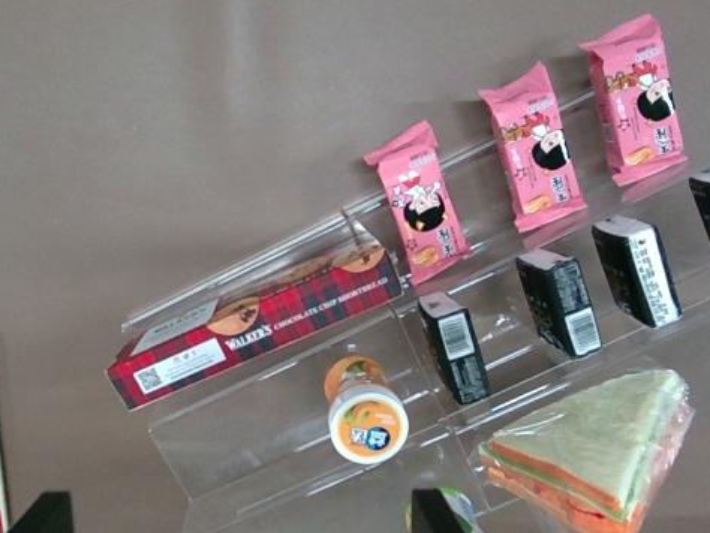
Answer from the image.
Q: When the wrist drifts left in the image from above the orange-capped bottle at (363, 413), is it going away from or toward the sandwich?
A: away from
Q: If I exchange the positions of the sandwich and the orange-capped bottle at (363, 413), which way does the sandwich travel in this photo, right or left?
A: left
